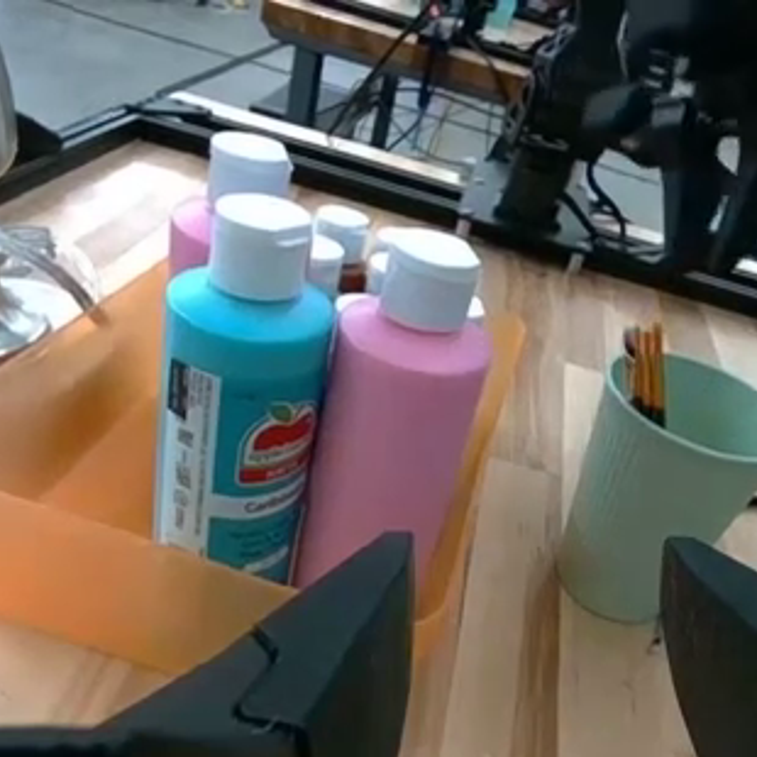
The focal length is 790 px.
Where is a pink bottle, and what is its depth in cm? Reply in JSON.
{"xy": [404, 401], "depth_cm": 23.2}
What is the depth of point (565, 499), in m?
0.434
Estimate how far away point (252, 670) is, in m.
0.069
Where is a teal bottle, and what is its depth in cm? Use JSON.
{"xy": [233, 389], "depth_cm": 22.6}
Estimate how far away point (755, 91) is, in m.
0.370
